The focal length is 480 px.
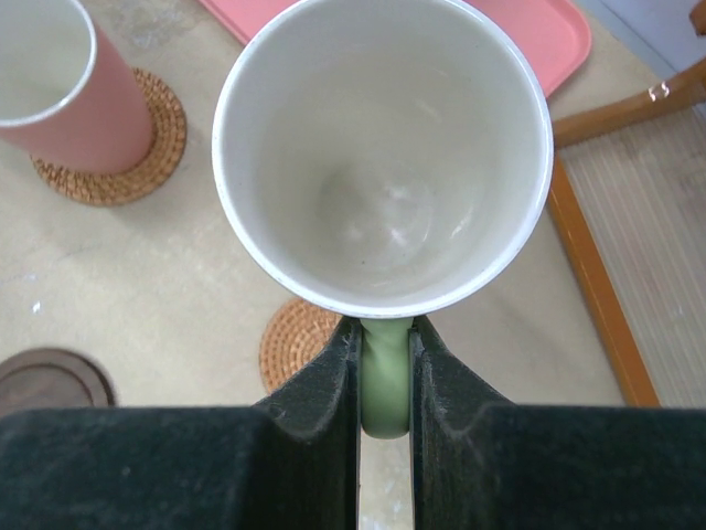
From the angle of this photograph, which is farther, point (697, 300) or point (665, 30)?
point (665, 30)

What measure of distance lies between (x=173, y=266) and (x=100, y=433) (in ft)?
1.08

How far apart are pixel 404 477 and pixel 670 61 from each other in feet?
1.33

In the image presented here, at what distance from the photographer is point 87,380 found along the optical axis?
0.33 m

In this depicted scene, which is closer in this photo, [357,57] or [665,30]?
[357,57]

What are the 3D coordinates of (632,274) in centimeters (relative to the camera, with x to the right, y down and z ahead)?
(21.5, 0.7, 35.1)

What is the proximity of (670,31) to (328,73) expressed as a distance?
1.306ft

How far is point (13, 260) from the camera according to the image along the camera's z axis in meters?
0.34

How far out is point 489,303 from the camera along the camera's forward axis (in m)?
0.35

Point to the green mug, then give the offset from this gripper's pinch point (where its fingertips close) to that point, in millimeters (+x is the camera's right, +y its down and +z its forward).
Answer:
[383,155], offset (0, -56, 19)

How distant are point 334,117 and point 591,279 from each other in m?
0.26

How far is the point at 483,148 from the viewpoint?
5.40 inches

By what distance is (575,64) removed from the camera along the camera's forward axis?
0.38 m

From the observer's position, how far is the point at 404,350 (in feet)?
0.41

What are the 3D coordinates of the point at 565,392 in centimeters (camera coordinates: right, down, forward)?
(15.6, 9.3, 33.7)

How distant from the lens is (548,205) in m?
0.36

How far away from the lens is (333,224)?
0.559ft

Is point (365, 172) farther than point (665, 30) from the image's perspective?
No
